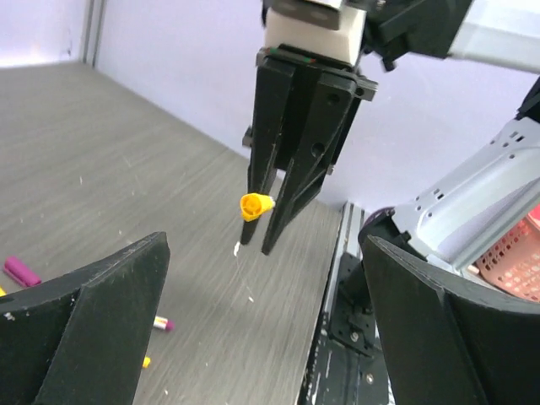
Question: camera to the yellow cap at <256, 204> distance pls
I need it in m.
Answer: 0.170 m.

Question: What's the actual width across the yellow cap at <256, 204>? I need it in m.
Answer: 0.012 m.

